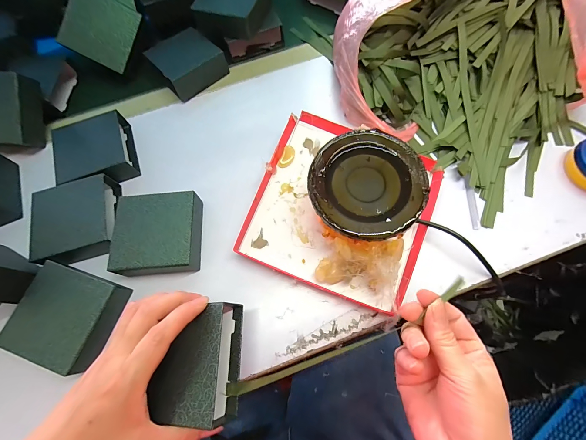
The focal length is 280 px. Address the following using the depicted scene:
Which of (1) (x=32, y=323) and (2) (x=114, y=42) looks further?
(2) (x=114, y=42)

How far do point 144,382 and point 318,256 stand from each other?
20.3 cm

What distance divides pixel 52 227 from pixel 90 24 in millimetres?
298

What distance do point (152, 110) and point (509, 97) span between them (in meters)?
0.509

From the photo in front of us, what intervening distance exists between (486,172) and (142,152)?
18.66 inches

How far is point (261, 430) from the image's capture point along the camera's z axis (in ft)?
1.303

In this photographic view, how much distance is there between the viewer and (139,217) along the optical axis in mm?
321

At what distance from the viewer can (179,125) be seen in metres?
0.427

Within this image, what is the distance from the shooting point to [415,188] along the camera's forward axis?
0.892 ft

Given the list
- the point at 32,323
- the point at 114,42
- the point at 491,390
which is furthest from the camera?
the point at 114,42

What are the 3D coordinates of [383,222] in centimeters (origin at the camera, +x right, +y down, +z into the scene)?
(8.7, 0.2, 26.6)

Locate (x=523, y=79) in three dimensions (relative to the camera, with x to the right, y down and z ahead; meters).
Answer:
(0.317, -0.193, 0.380)

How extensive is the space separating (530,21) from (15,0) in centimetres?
76.3

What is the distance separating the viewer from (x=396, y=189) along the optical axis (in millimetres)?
277

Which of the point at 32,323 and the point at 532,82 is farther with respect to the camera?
the point at 532,82

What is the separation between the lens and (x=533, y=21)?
0.386 metres

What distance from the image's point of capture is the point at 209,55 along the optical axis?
41.8 centimetres

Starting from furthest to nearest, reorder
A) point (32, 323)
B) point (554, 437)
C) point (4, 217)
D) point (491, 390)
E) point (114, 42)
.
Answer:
point (554, 437) → point (114, 42) → point (4, 217) → point (32, 323) → point (491, 390)

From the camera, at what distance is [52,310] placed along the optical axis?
288 millimetres

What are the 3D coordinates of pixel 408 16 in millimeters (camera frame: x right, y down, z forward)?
(156, -276, 375)

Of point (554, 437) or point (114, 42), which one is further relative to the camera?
point (554, 437)

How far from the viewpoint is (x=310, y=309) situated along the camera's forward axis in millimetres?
314

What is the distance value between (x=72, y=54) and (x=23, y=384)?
0.506 m
